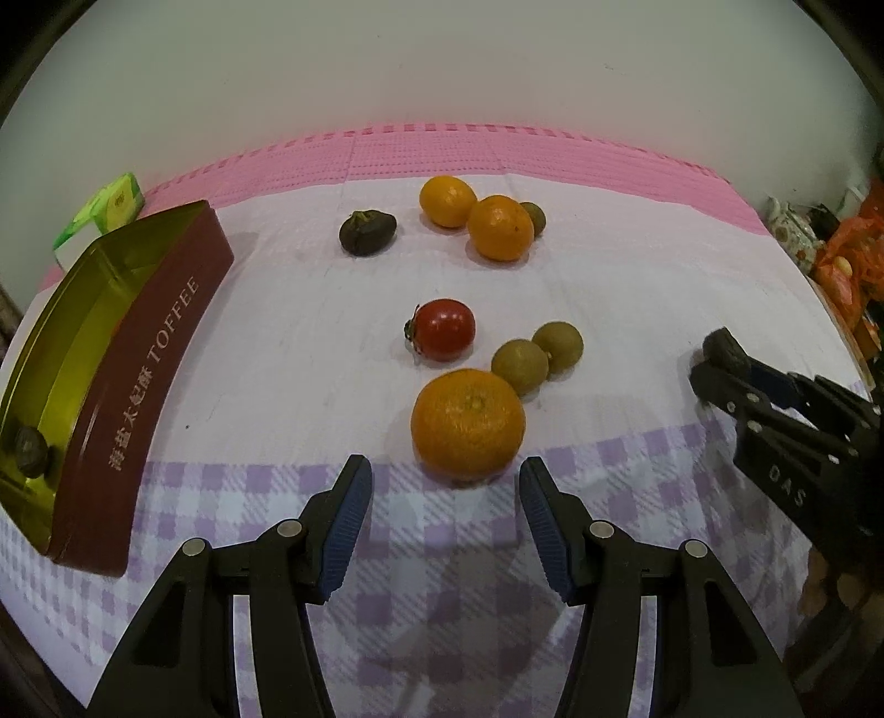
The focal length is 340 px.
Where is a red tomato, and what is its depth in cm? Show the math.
Pixel: (440, 330)
Edge pixels: (417, 352), (464, 305)
Size in the image = sqrt((464 - 417)^2 + (352 - 305)^2) = 66 px
Physical size ≈ 2.9 cm
Depth = focal length * physical size / size in the image = 340 * 2.9 / 66 = 14.9 cm
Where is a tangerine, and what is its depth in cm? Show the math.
Pixel: (468, 417)
Edge pixels: (415, 403), (520, 444)
Size in the image = sqrt((520 - 415)^2 + (444 - 403)^2) = 113 px
Physical size ≈ 4.0 cm
Depth = focal length * physical size / size in the image = 340 * 4.0 / 113 = 12.0 cm
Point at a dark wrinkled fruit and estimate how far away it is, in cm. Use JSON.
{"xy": [366, 230], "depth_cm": 18.9}
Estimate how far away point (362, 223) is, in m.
0.188
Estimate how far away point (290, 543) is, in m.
0.068
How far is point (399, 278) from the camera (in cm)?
18.9
